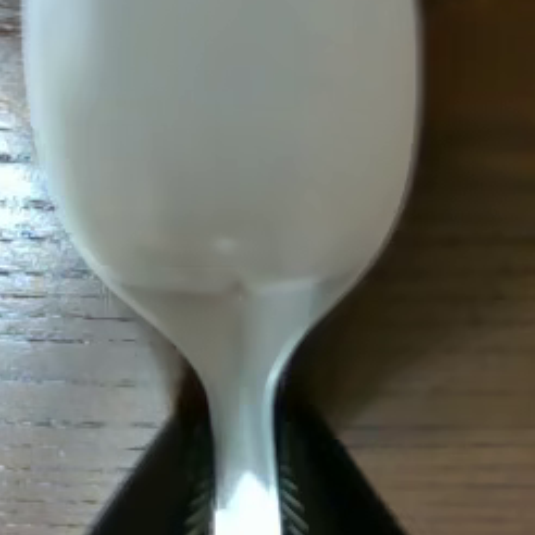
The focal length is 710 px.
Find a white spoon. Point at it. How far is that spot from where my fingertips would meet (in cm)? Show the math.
Where the fingertips would meet: pixel (231, 460), depth ≈ 9.5 cm
White spoon: pixel (222, 1), depth ≈ 6.3 cm
Ahead = object depth - fingertip depth = 6.3 - 9.5 = -3.2 cm
Right of the fingertips ≈ -0.1 cm
Down from the fingertips ≈ -5.3 cm
Straight-line distance = sqrt(ahead^2 + right^2 + down^2) = sqrt((-3.2)^2 + (-0.1)^2 + (-5.3)^2) = 6.2 cm
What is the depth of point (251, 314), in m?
0.079
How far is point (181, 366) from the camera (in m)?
0.089
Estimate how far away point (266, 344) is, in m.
0.081
